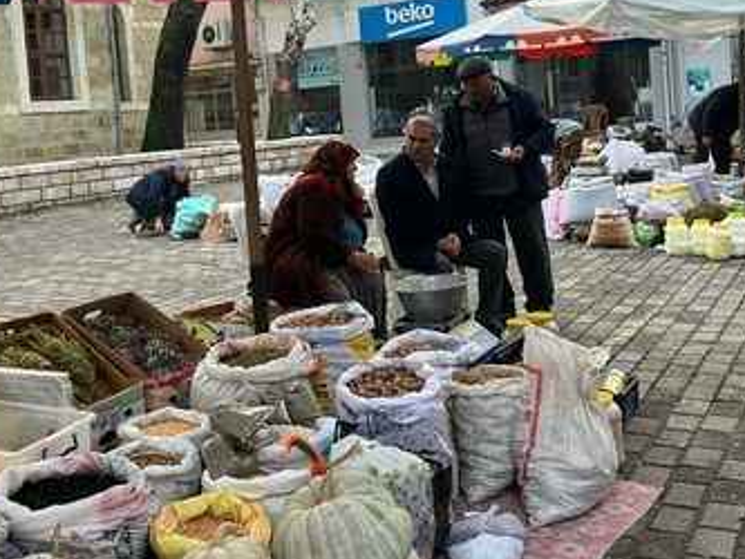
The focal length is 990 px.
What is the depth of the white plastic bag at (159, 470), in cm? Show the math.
Edges: (111, 451), (200, 451)
Actual size ≈ 28.0 cm
Apparent size = 200 − 111 = 89 px
Distance from the camera = focal length × actual size ÷ apparent size = 990 × 28.0 ÷ 89 = 311.5 cm
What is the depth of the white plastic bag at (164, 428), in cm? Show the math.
Edges: (118, 427), (211, 432)
Actual size ≈ 33.3 cm
Apparent size = √((211 − 118)² + (432 − 427)²) = 93 px
Distance from the camera = focal length × actual size ÷ apparent size = 990 × 33.3 ÷ 93 = 354.5 cm
